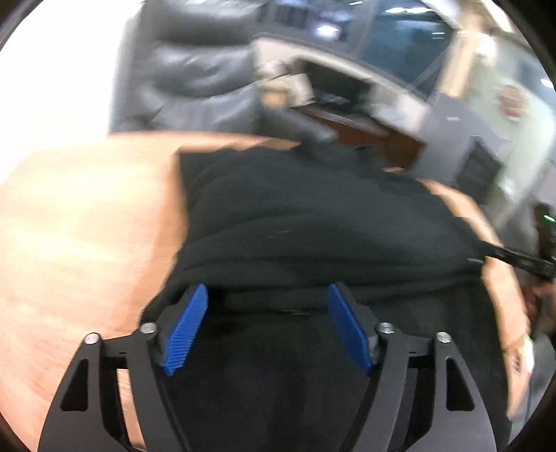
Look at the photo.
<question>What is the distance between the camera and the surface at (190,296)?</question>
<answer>~9.6 cm</answer>
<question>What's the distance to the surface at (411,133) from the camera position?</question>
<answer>~132.1 cm</answer>
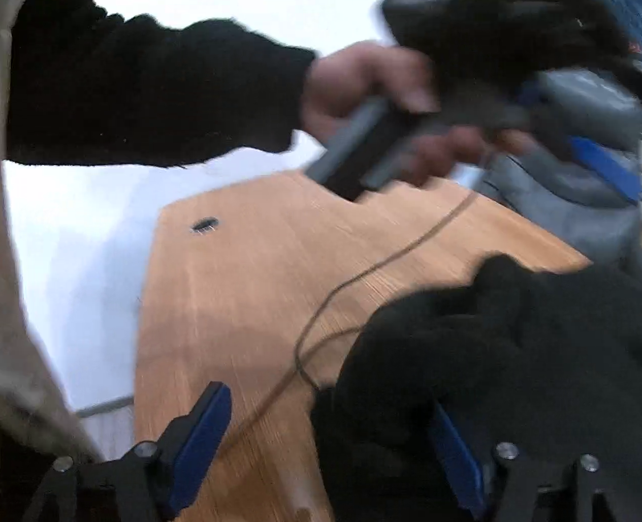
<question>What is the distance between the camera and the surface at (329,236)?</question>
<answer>~43.0 cm</answer>
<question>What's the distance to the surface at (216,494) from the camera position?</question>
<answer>~15.5 cm</answer>
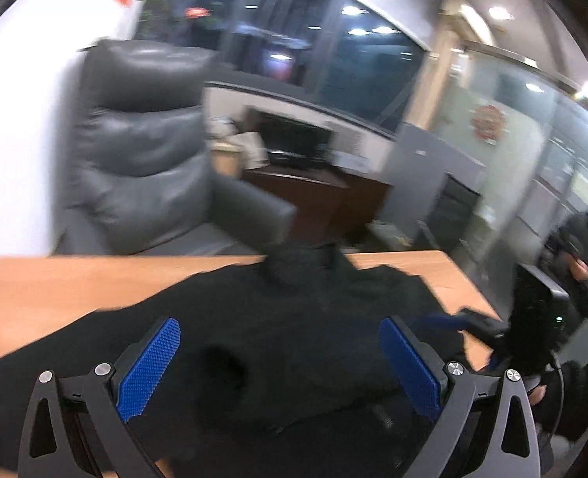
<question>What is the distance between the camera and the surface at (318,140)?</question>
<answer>~137.8 cm</answer>
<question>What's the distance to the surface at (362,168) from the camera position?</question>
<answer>~173.8 cm</answer>
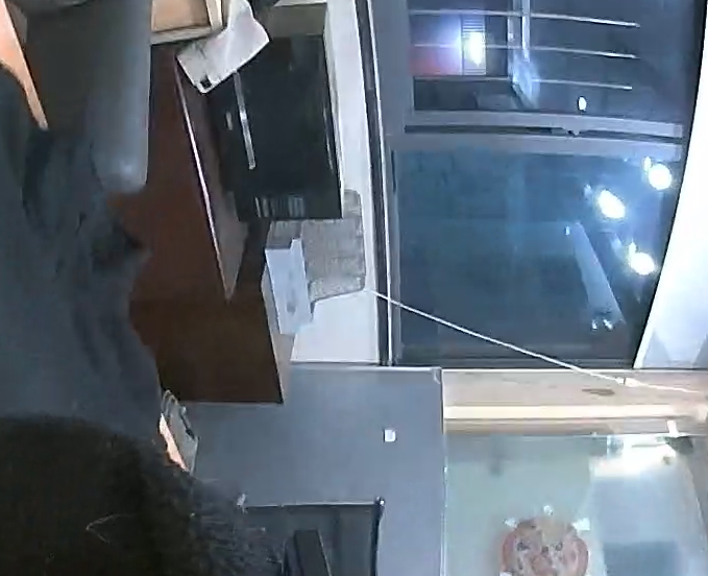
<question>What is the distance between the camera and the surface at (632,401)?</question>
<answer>~239.3 cm</answer>
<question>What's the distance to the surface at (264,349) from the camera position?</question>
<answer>~192.9 cm</answer>
